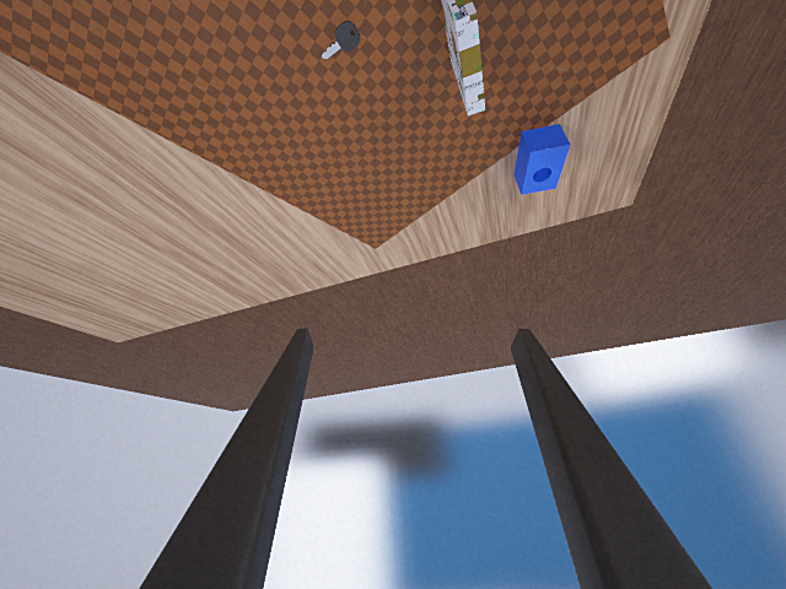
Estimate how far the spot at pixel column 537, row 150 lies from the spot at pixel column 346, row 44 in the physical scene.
approximately 21.8 cm
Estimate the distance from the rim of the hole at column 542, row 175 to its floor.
approximately 1.1 cm
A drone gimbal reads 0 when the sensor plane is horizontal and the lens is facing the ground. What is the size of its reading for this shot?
approximately 60°
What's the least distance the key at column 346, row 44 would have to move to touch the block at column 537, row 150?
approximately 20.0 cm
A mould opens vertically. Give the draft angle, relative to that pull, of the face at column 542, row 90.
approximately 90°
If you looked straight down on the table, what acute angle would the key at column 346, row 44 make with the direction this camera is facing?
approximately 61°
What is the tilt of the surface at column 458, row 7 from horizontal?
approximately 90°
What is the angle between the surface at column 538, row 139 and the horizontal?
approximately 90°
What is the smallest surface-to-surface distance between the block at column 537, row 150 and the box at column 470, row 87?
approximately 11.2 cm
